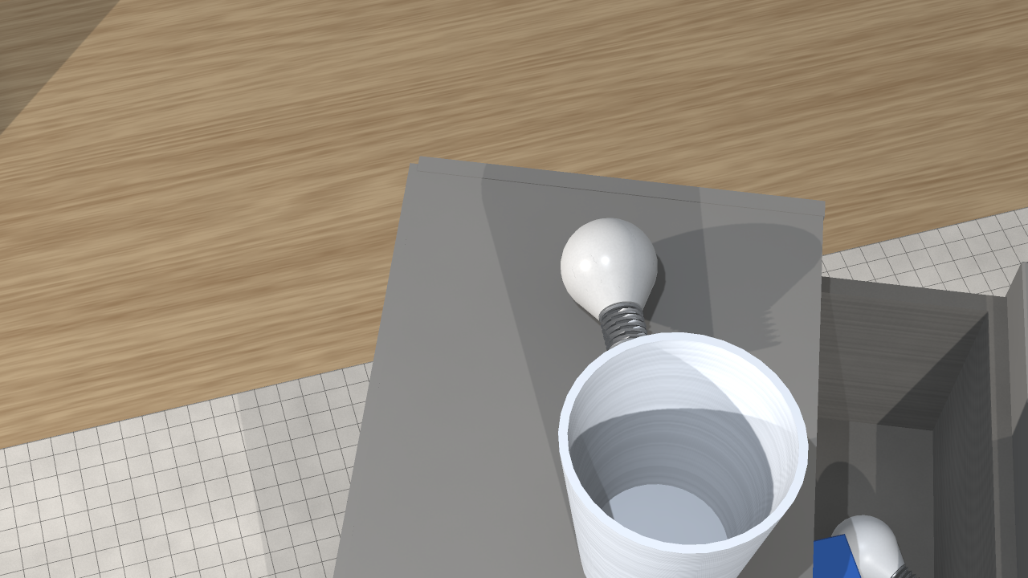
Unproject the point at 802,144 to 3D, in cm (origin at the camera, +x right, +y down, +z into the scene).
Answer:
(37.8, -19.0, 238.1)

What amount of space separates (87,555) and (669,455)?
57.5 cm

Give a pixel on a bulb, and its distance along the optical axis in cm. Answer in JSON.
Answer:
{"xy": [611, 275], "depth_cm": 68.5}

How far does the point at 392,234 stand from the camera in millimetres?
2285

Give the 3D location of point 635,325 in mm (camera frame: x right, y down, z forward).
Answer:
(46, 14, 682)

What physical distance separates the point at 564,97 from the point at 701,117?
18.3 cm

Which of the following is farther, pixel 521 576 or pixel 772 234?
pixel 772 234

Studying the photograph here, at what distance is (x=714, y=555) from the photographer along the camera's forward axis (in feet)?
1.869

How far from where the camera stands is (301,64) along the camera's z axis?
2.430 meters

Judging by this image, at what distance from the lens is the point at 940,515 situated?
0.810 m

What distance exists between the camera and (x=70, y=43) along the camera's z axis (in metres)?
2.438

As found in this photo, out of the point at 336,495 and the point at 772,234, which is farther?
the point at 336,495

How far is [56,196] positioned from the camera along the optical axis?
2.302m

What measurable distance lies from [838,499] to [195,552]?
46.0 cm

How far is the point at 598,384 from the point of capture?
1.993ft

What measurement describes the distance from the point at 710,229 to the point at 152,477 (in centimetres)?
53.7

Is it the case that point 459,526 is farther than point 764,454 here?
Yes

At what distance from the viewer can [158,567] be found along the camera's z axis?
1120 mm
